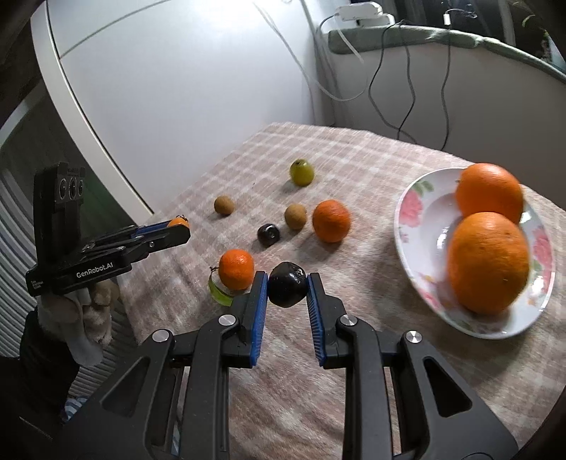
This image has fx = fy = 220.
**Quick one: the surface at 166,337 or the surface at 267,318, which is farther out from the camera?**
The surface at 267,318

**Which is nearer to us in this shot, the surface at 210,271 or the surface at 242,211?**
The surface at 210,271

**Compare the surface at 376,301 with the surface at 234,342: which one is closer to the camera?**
The surface at 234,342

